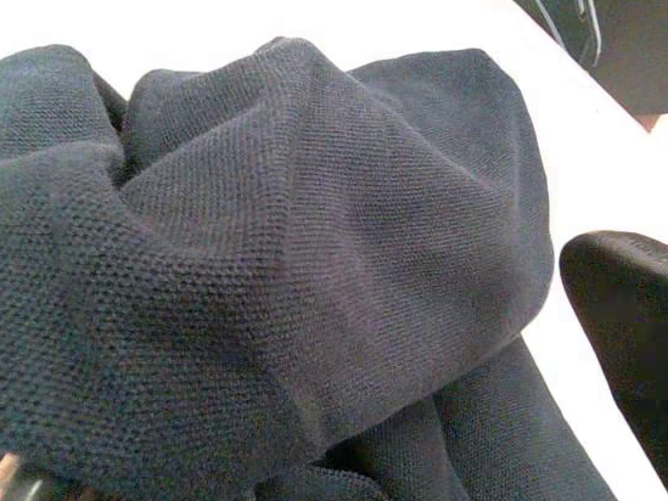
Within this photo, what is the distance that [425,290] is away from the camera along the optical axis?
0.08m

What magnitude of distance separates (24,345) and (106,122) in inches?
1.53

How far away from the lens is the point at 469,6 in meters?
0.39

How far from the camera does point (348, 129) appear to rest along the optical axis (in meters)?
0.07

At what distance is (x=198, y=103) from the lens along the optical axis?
7.2 cm

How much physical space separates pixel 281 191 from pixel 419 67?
8.6cm

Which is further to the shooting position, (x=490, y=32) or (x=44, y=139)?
(x=490, y=32)

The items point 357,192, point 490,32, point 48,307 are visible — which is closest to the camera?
point 48,307

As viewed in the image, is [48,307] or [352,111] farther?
[352,111]

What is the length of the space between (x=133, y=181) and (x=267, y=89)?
22 millimetres

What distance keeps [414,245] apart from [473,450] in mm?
46

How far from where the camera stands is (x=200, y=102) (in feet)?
0.24

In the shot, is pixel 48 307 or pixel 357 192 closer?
pixel 48 307

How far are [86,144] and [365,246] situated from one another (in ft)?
0.14

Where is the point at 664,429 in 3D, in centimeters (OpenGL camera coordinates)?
(4.7, -2.6, -7.0)

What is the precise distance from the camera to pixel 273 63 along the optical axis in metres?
0.07

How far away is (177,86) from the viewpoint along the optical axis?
0.08 metres

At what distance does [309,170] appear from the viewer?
66mm

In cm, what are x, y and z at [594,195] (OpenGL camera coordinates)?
(10.6, 2.2, -20.2)

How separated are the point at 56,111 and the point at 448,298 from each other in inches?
2.70

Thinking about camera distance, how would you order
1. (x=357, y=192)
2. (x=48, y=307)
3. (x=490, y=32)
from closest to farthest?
(x=48, y=307)
(x=357, y=192)
(x=490, y=32)

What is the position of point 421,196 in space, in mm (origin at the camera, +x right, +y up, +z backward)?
(14, 9, -81)

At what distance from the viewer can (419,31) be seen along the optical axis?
35.4 centimetres
